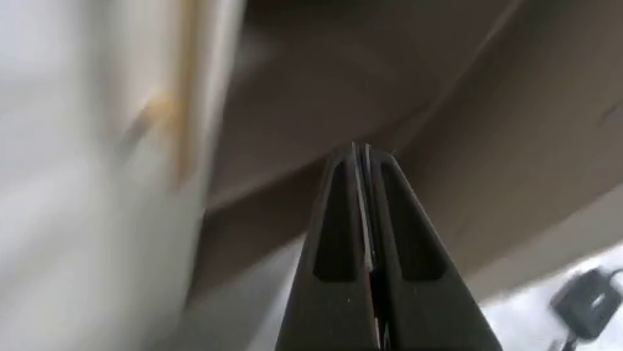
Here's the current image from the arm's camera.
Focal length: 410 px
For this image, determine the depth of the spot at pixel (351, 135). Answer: approximately 0.460 meters
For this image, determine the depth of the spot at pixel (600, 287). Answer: approximately 0.914 meters
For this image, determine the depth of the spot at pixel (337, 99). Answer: approximately 0.484 meters
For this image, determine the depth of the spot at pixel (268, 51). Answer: approximately 0.500 meters
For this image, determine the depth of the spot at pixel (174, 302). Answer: approximately 0.485 meters
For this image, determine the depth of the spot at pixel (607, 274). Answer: approximately 1.029 meters
